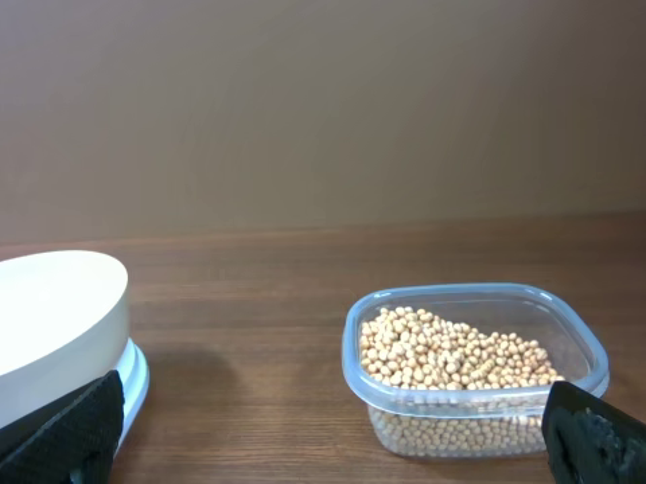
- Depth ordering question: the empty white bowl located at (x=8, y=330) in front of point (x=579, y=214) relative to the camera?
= Yes.
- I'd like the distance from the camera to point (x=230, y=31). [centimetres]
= 52.6
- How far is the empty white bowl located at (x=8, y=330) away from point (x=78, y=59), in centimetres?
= 35.4
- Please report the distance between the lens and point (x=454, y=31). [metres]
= 0.517
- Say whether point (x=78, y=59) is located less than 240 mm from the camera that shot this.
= No.
